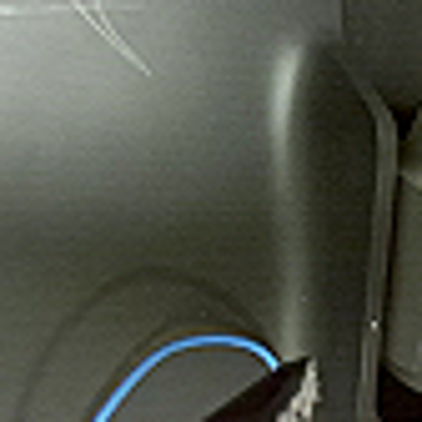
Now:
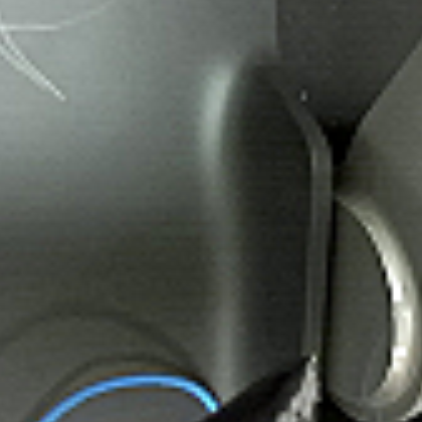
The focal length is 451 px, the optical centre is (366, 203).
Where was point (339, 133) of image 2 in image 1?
[393, 114]
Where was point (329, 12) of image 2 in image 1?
out of view
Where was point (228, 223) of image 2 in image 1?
[293, 198]
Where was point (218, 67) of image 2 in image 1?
[288, 50]
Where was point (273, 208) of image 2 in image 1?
[338, 183]
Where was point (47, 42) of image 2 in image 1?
[136, 21]
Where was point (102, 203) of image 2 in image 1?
[182, 175]
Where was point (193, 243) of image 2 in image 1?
[261, 216]
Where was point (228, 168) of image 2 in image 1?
[295, 144]
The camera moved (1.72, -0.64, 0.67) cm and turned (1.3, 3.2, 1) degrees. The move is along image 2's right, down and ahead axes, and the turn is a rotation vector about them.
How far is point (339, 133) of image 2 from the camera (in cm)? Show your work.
In image 1: (393, 114)
Lens distortion: small
With the camera's turn undone = (393, 114) rotated by (-1.3, -3.2, -1) degrees = (366, 124)
Parallax in x = 366 - 339 = 27 px
Pixels from centre = 366 - 366 = 0 px
Depth = (focal length * move right - pixels from centre * move ahead) / parallax = (451 * 1.72 - 0 * 0.67) / 27 = (775.72 - 0) / 27 = 775.72 / 27 = 28.7 cm
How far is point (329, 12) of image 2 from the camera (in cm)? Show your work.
In image 1: out of view, so can't triangulate
Estimated depth ≈ 27.9 cm
